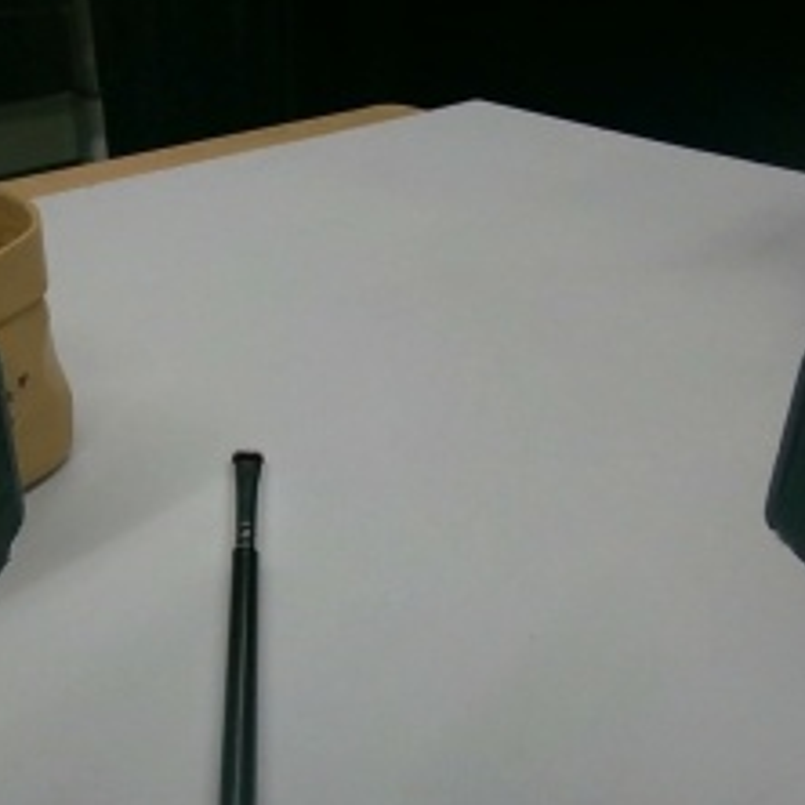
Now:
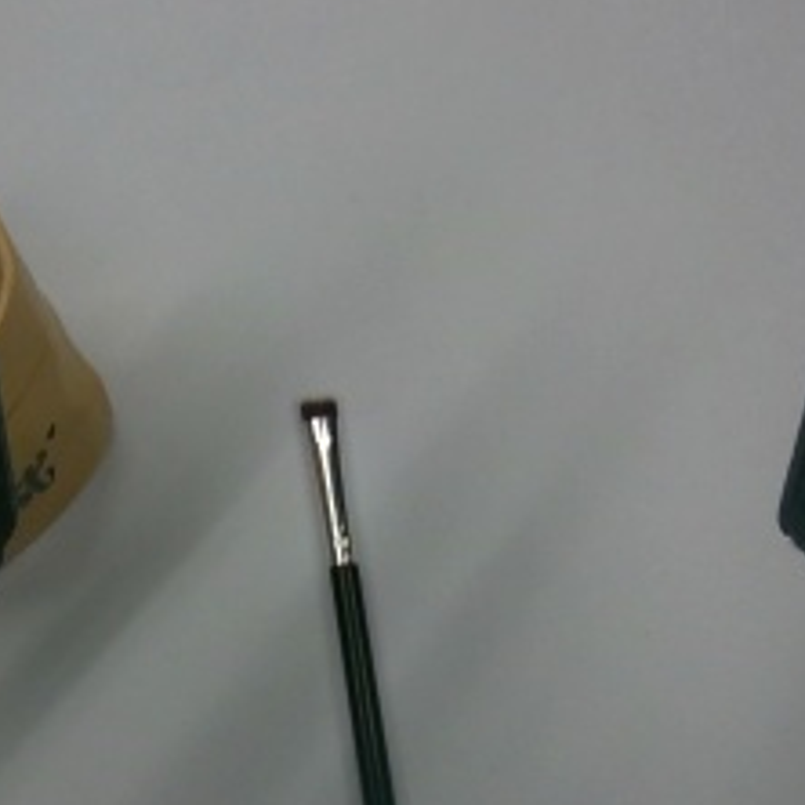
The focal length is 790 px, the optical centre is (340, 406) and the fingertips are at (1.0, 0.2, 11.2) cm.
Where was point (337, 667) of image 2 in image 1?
[222, 639]
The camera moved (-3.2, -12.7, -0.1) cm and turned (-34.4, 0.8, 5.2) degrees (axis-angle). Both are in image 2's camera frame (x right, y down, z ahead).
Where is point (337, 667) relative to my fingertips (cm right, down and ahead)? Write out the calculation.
In image 1: (222, 639)
Lens distortion: small
Corrected for the turn = (222, 639) rotated by (34.4, -0.8, -5.2) degrees = (209, 161)
Shift in y = 161 − 667 = -506 px
Pixels from centre = 161 − 406 = -245 px
Depth = (focal length × move down − pixels from centre × move ahead) / shift = (790 × (-12.7) − (-245) × (-0.1)) / (-506) = (-10033 − 24.5) / (-506) = -10057.5 / (-506) = 19.9 cm
Right of the camera = (x − centre x) × depth / focal length = (337 − 340) × 19.9 / 790 = -0.1 cm
Down from the camera = (y − centre y) × depth / focal length = (667 − 406) × 19.9 / 790 = 6.6 cm
From the fingertips = (right, down, depth) − fingertips = (-0.1, 6.6, 19.9) − (1.0, 0.2, 11.2) = (-1.1, 6.4, 8.7) cm
Between the fingers? no
